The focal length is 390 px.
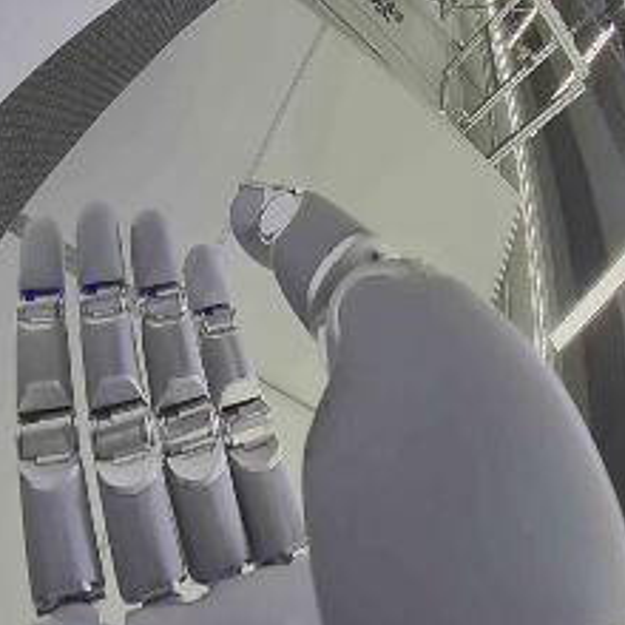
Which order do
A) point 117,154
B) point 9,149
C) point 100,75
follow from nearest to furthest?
point 9,149, point 100,75, point 117,154

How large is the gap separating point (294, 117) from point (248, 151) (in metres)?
0.184

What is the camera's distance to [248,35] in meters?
1.082

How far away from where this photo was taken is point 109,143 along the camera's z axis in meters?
0.887

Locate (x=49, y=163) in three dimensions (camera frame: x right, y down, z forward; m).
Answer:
(-0.247, -0.114, 0.304)

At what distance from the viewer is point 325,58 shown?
1177 millimetres

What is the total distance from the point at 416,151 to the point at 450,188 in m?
0.169

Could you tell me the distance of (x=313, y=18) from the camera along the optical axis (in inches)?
45.87

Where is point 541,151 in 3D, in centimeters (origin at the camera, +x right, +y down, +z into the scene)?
(198.9, -114.5, 289.8)

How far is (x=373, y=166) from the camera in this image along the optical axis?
121.2cm

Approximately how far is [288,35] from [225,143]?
391 mm

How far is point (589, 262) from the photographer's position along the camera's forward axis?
226.1 centimetres

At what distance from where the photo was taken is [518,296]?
7.462 ft

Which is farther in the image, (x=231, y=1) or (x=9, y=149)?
(x=231, y=1)

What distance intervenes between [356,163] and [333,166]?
0.268 feet

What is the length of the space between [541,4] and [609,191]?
1.777 m

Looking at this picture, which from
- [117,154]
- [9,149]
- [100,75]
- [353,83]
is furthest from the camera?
[353,83]

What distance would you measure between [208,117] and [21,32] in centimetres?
90.6

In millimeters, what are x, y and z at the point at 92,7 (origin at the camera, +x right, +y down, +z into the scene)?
(-170, -190, 234)

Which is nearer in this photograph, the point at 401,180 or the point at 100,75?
the point at 100,75

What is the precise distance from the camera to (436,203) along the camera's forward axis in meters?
1.286

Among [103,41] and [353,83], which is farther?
[353,83]

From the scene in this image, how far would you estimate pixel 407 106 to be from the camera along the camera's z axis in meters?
1.274
